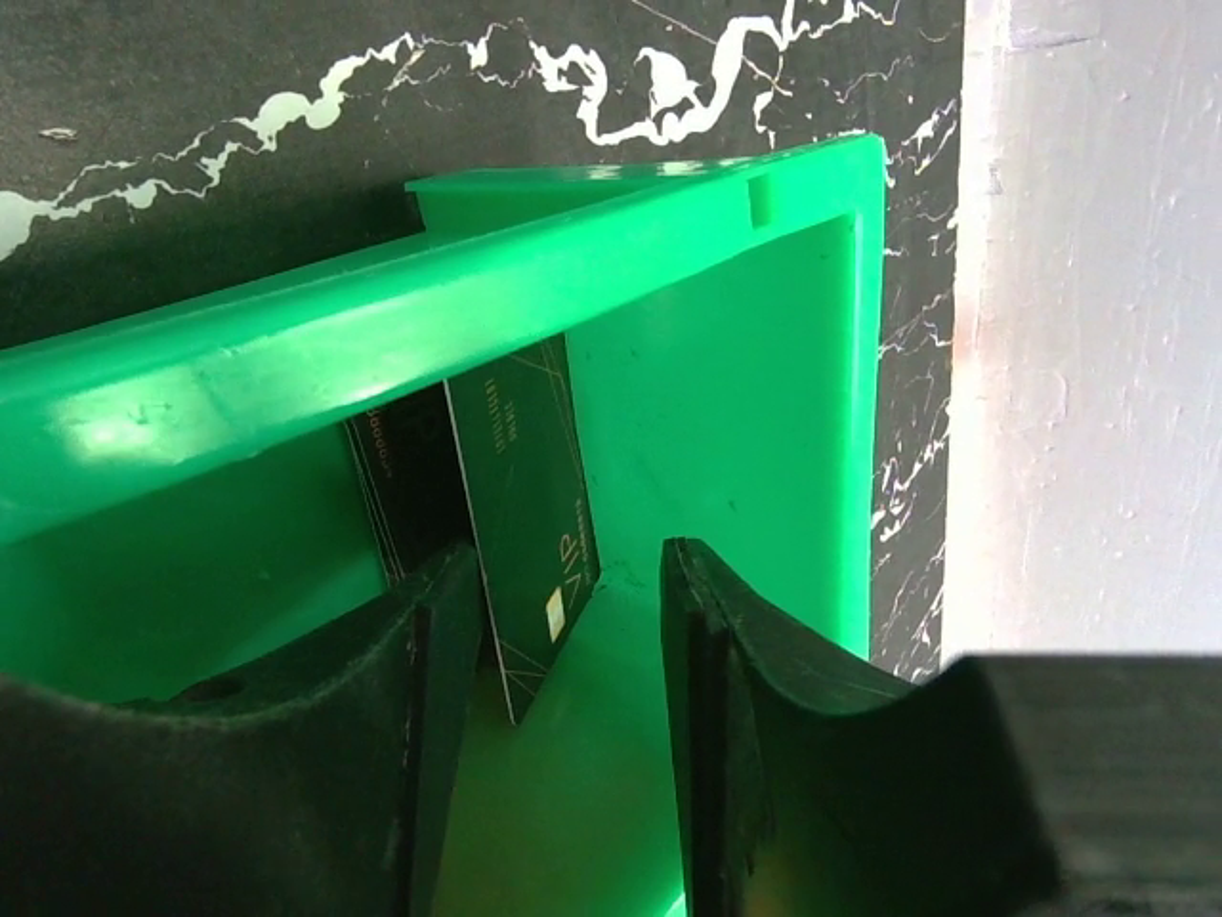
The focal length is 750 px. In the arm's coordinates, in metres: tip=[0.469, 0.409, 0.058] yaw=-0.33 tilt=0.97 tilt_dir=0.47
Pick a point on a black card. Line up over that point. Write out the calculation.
Black card: at (520, 505)
Spot straight below the gripper: (515, 530)
Gap right in the image ≈ 0.003 m
Gap up in the image ≈ 0.004 m
Image right, in the arm's axes = (cos(yaw), sin(yaw)) = (cos(-0.33), sin(-0.33)) = (0.946, -0.324)
Image up, in the arm's axes = (-sin(yaw), cos(yaw)) = (0.324, 0.946)
Move = gap right × image right + gap up × image up = 0.003 × (0.946, -0.324) + 0.004 × (0.324, 0.946) = (0.004, 0.003) m
Target = tip + move = (0.469, 0.409) + (0.004, 0.003) = (0.473, 0.412) m
Distance to move = √(0.004² + 0.003²) = 0.005 m
Lined up before the move (within 0.02 m)? 0.005 < 0.02, so yes
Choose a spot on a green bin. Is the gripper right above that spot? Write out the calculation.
Green bin: at (764, 344)
Spot straight below the gripper: (515, 530)
Gap right in the image ≈ 0.021 m
Gap up in the image ≈ 0.041 m
Image right, in the arm's axes = (cos(yaw), sin(yaw)) = (cos(-0.33), sin(-0.33)) = (0.946, -0.324)
Image up, in the arm's axes = (-sin(yaw), cos(yaw)) = (0.324, 0.946)
Move = gap right × image right + gap up × image up = 0.021 × (0.946, -0.324) + 0.041 × (0.324, 0.946) = (0.033, 0.032) m
Target = tip + move = (0.469, 0.409) + (0.033, 0.032) = (0.502, 0.441) m
Distance to move = √(0.033² + 0.032²) = 0.046 m
Lined up (within 0.02 m)? 0.046 ≥ 0.02, so no
